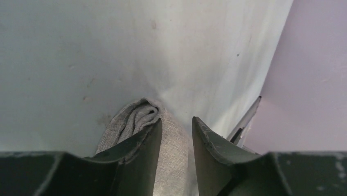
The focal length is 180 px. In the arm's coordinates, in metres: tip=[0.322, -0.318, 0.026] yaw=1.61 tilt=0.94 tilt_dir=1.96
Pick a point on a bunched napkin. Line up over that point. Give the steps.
Bunched napkin: at (172, 139)
Where the gripper would land: (165, 115)
Offset right in the image ~ 0.003 m
Offset up in the image ~ -0.029 m
Image right, in the arm's axes = (cos(yaw), sin(yaw)) = (cos(1.61), sin(1.61)) = (-0.039, 0.999)
Image up, in the arm's axes = (-sin(yaw), cos(yaw)) = (-0.999, -0.039)
Move = offset right * image right + offset up * image up = 0.003 * (-0.039, 0.999) + (-0.029) * (-0.999, -0.039) = (0.029, 0.004) m
Target = tip + move = (0.322, -0.318) + (0.029, 0.004) = (0.351, -0.314) m
Length of the move = sqrt(0.029**2 + 0.004**2) = 0.029 m
Lined up before moving (within 0.02 m)? 0.029 >= 0.02, so no
